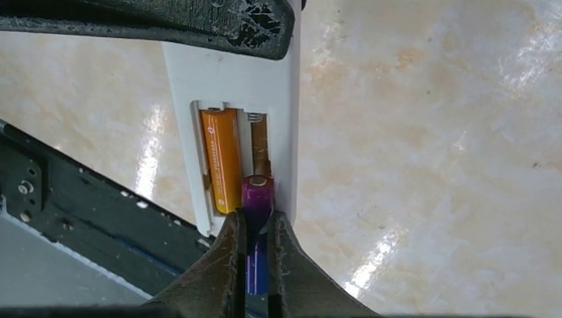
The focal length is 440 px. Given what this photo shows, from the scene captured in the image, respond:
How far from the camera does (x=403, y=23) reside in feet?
0.76

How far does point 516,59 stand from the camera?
0.22 metres

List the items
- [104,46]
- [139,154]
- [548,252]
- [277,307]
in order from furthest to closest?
[139,154] → [104,46] → [548,252] → [277,307]

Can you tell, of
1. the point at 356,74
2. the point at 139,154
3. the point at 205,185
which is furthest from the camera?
the point at 139,154

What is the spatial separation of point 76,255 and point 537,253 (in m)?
0.42

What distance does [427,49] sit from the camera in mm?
236

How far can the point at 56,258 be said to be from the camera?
0.47 meters

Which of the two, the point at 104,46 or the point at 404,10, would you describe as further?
the point at 104,46

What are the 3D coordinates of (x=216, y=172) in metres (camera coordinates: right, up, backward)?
(-0.020, -0.004, -0.137)

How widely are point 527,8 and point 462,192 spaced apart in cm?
11.4

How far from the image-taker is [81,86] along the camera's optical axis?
1.083 feet

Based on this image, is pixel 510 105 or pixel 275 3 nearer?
pixel 275 3

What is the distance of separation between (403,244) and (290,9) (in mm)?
248

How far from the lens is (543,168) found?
0.818 ft

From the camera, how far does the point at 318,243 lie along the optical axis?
33.7 centimetres

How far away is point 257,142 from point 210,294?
0.201 ft

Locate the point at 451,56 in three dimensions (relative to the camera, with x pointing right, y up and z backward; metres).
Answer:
(0.092, 0.055, -0.234)

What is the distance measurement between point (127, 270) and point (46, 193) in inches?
4.21

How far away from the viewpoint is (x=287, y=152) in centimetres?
12.9

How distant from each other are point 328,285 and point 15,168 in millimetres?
402

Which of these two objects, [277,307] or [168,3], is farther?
[168,3]

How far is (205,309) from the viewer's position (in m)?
0.07

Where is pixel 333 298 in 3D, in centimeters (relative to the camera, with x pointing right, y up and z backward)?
(0.9, -2.5, -7.8)
